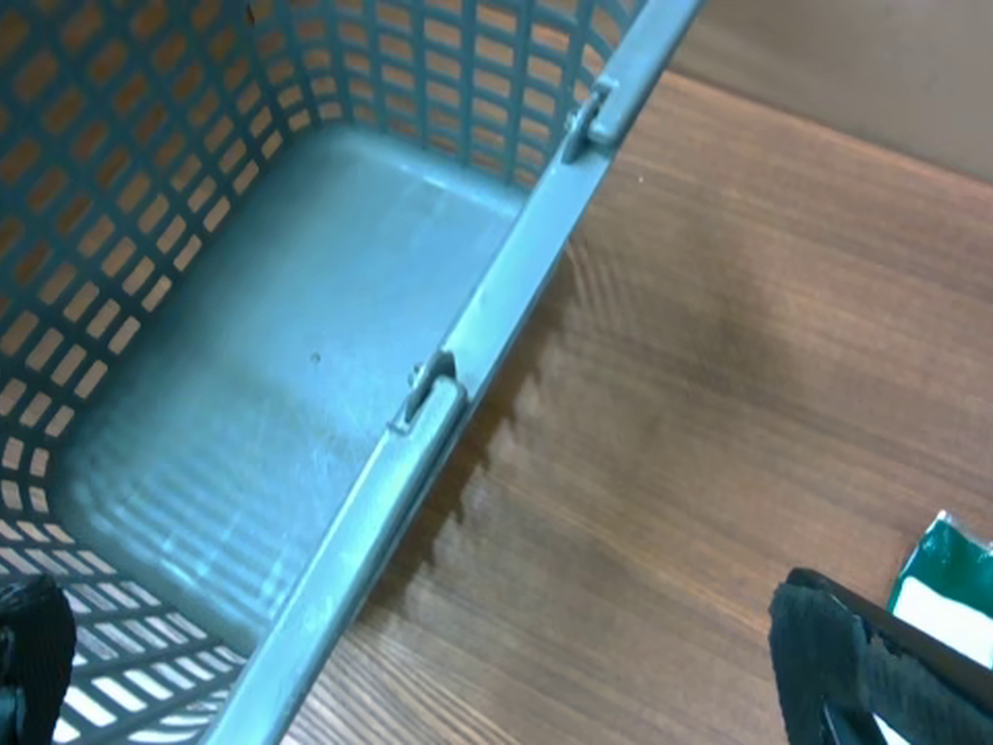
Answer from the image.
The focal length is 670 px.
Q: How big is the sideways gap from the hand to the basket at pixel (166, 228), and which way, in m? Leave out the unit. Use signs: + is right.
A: -0.174
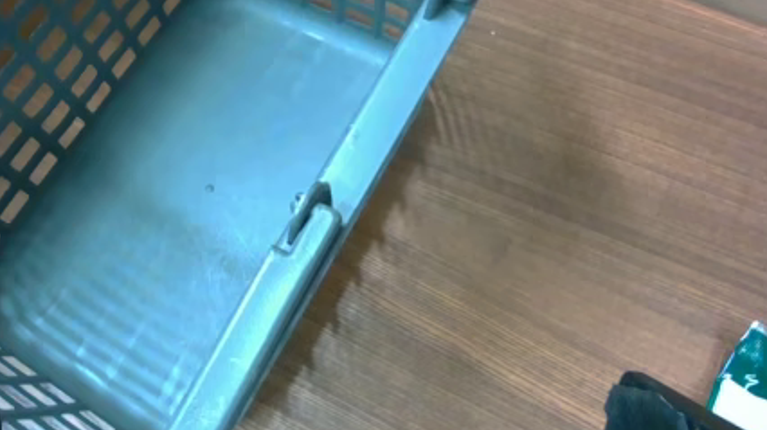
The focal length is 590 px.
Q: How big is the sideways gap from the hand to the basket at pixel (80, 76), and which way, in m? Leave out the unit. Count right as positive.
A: -0.174
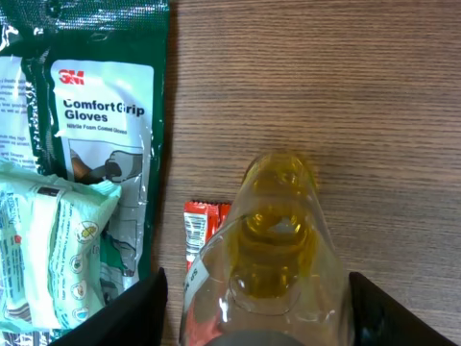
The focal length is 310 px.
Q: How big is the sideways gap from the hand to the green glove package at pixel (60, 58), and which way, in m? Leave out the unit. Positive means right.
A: -0.115
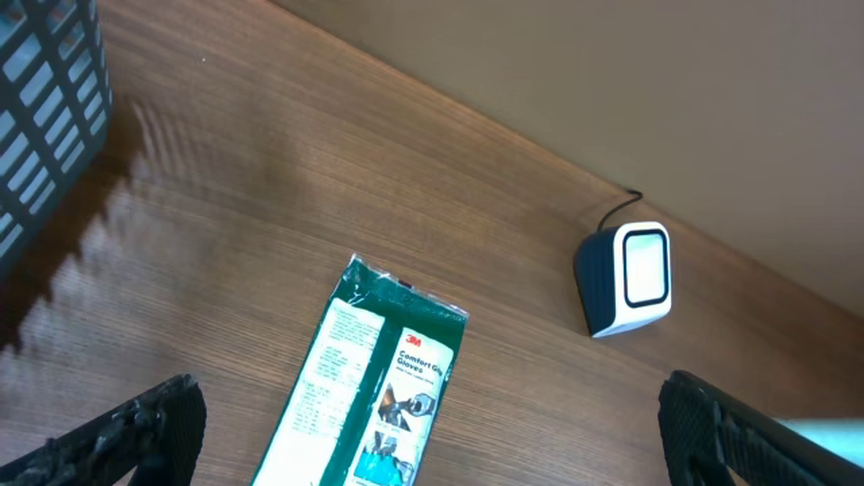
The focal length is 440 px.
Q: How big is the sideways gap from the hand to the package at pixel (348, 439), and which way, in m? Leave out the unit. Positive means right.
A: -0.071
